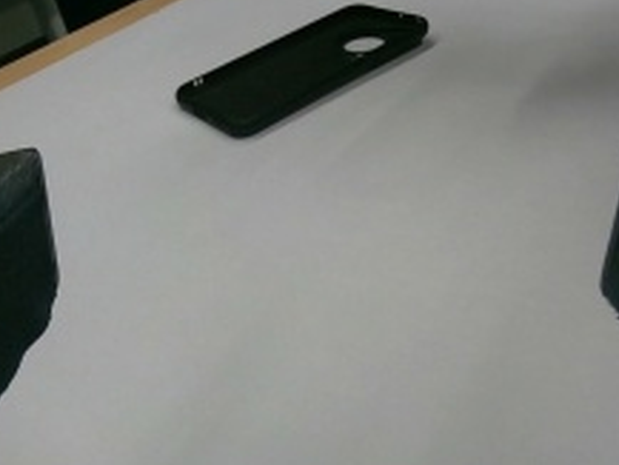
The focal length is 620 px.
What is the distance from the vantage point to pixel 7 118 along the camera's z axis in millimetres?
417

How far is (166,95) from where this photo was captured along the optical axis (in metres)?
0.412

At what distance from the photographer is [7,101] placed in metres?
0.439

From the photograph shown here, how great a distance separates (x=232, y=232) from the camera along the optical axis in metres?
0.288

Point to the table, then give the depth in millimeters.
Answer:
(332, 280), 256 millimeters

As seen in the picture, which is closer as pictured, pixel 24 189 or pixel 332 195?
pixel 24 189

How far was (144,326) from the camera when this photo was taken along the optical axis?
0.248m

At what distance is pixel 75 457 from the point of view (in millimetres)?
205

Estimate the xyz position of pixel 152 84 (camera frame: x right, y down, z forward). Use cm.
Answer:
(-11.2, -10.6, 43.1)

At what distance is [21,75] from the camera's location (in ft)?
1.715

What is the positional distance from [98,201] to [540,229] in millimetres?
218

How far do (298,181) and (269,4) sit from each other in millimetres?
276

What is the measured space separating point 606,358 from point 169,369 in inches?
5.98

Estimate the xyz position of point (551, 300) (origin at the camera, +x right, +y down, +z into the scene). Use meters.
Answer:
(0.090, 0.025, 0.234)

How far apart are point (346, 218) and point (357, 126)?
8.3cm

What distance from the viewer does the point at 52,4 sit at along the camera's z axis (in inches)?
69.11

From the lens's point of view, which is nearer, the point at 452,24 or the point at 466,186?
the point at 466,186

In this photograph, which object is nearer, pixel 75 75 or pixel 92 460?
pixel 92 460
